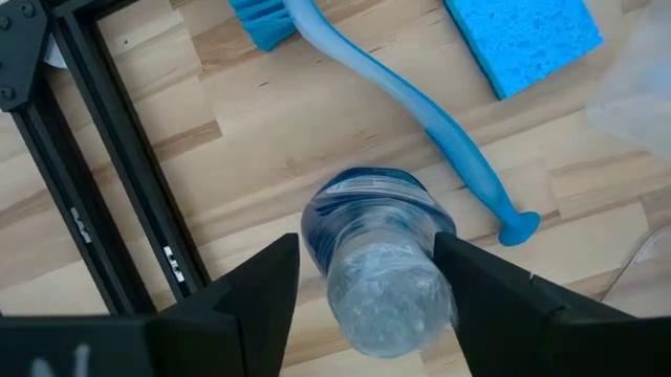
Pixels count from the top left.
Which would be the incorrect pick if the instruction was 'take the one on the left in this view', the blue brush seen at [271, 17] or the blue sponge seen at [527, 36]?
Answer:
the blue sponge
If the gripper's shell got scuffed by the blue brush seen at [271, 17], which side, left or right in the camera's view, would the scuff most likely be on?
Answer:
left
